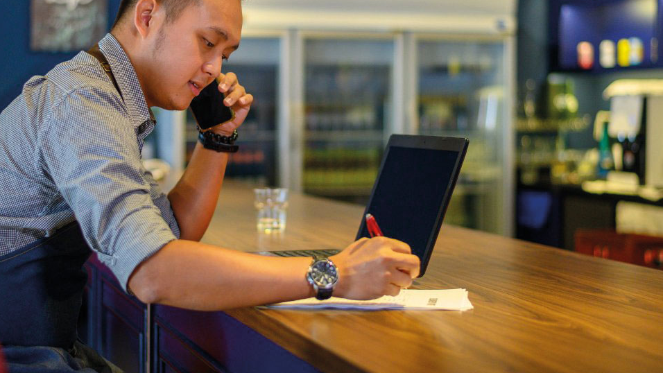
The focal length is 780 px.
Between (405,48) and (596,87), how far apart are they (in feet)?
5.25

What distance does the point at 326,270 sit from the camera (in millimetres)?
1208

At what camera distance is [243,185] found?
13.6 ft

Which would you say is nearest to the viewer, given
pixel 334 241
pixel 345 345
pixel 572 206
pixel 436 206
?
pixel 345 345

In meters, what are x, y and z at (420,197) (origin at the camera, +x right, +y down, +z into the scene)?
(0.18, 0.02, 1.54)

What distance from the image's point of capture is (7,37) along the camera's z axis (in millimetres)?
5007

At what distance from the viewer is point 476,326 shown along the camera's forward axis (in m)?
1.12

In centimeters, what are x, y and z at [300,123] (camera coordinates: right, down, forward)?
(-21, -43, 532)

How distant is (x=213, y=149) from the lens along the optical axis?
6.31ft

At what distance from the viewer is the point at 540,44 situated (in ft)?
19.5

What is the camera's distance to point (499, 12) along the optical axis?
5.53m

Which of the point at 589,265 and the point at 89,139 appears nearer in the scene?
the point at 89,139

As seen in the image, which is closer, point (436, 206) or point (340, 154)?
point (436, 206)

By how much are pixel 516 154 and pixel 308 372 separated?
4884 millimetres

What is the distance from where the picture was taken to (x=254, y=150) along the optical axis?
5.52m

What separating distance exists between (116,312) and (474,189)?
3979mm

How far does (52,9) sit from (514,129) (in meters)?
3.26

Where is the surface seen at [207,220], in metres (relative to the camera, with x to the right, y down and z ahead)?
(-0.30, 0.08, 1.87)

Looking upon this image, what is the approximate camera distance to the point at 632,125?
4.75 m

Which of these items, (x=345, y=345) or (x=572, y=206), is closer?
(x=345, y=345)

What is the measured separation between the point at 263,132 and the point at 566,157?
7.56ft

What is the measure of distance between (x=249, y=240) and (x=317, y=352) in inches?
40.1

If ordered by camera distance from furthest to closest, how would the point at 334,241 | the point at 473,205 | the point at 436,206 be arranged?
the point at 473,205 → the point at 334,241 → the point at 436,206
